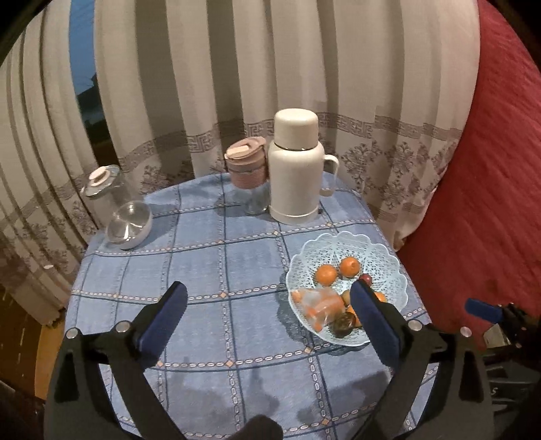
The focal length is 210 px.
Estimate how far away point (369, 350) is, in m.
0.269
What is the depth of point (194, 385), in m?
0.243
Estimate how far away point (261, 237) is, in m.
0.458
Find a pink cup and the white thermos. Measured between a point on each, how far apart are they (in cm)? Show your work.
Pink cup: pixel (244, 166), depth ~ 40.0 cm
White thermos: pixel (296, 166), depth ~ 38.4 cm
Offset in the image plane ~ 9.9 cm
Depth offset = 40.0 - 38.4 = 1.6 cm
Straight-line distance = sqrt(offset in the image plane**2 + depth offset**2) = sqrt(9.9**2 + 1.6**2) = 10.0 cm
